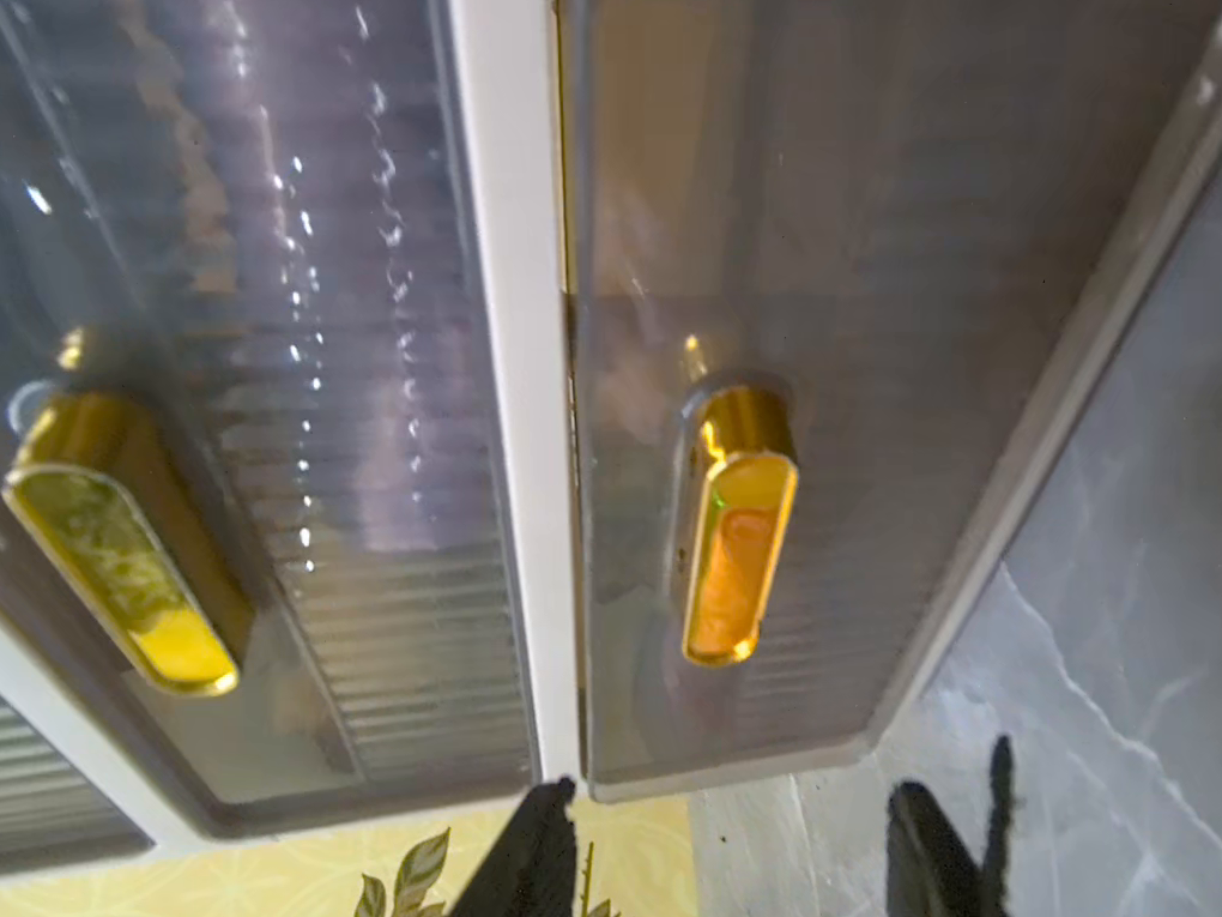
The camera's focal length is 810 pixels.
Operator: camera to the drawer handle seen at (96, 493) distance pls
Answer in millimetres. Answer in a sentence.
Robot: The drawer handle seen at (96, 493) appears at a camera distance of 92mm.
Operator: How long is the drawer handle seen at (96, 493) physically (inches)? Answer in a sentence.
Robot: Measured along its longest side, the drawer handle seen at (96, 493) is about 1.7in.
